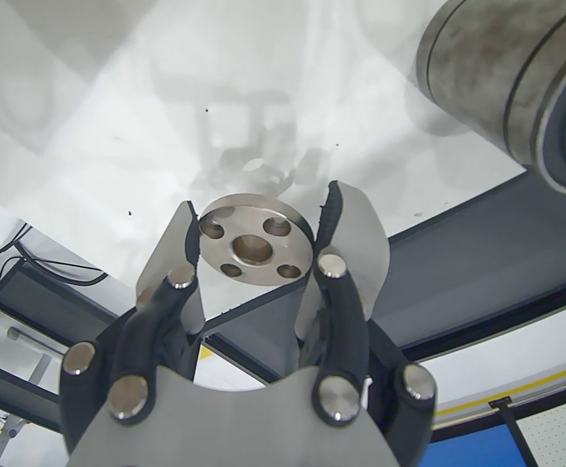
### Verify: the spot at pixel (329, 64) has smaller depth from the camera than the spot at pixel (60, 285). Yes or no?
yes

### Answer this for the image: the spot at pixel (45, 162) closer to the camera than the spot at pixel (143, 369)? Yes or no?
no

### What is the distance between the spot at pixel (45, 162) and the spot at pixel (143, 369), measured point to point in centimeters? No need to be exact.
15 cm

### Tell me how far into the scene the spot at pixel (167, 127) sits, measured from the camera. In centimeters, please. No need to be exact.
13 cm

### Depth to the spot at pixel (7, 39), please. In centimeters, please. No need to be exact.
10 cm

### From this vantage point, how far off is the spot at pixel (422, 5) in centimeters? No need to be exact.
10 cm

